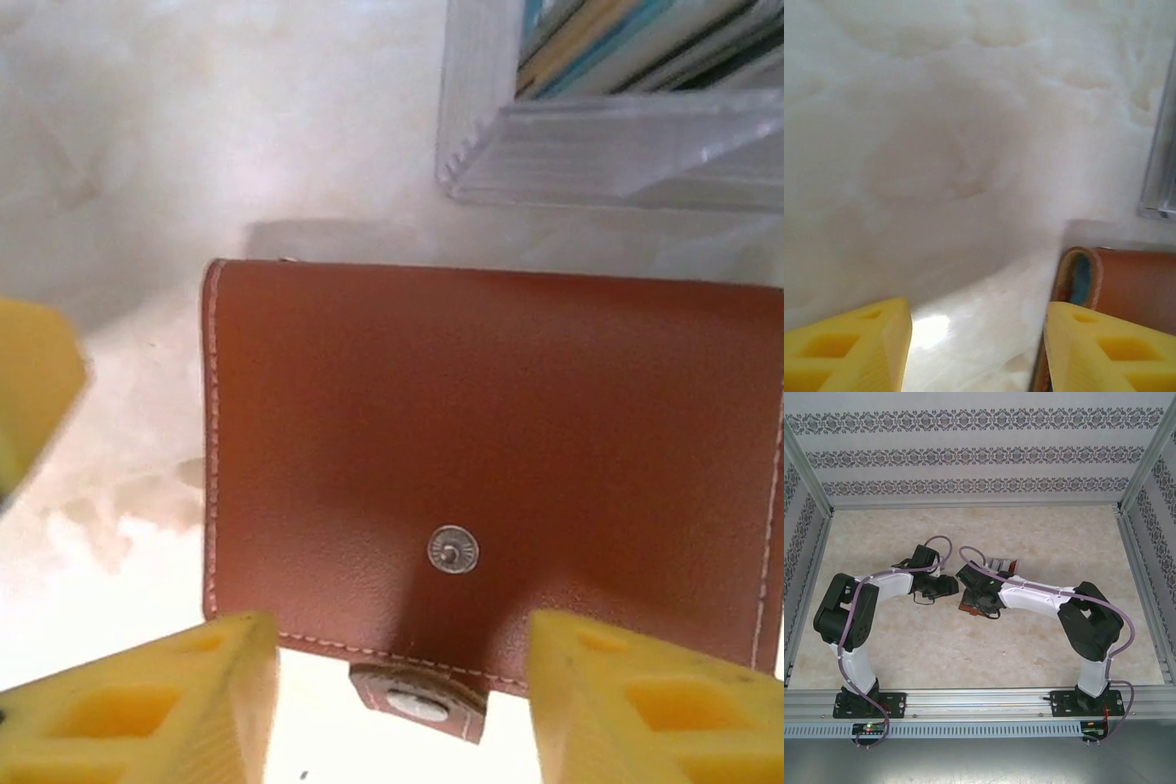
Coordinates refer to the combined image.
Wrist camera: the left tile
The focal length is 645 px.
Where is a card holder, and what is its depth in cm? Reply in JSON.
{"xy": [505, 457], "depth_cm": 10.8}
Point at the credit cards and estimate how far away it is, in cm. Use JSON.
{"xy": [660, 42], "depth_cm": 7.0}
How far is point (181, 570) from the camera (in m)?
0.152
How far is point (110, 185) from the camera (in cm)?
14.5
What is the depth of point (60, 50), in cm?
14.4
